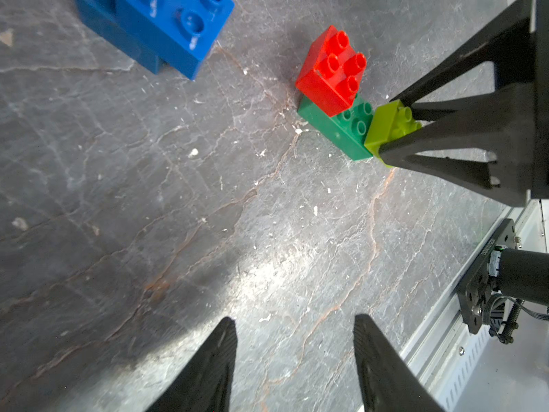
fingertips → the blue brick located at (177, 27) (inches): 5
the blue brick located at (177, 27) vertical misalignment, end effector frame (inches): up by 4
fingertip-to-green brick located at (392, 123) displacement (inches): right by 3 / up by 2 / forward by 4
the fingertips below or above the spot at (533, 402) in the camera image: above
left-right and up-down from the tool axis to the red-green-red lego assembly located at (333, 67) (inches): right by 1 / up by 4
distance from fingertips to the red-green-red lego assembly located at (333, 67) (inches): 5
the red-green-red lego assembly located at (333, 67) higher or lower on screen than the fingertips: higher
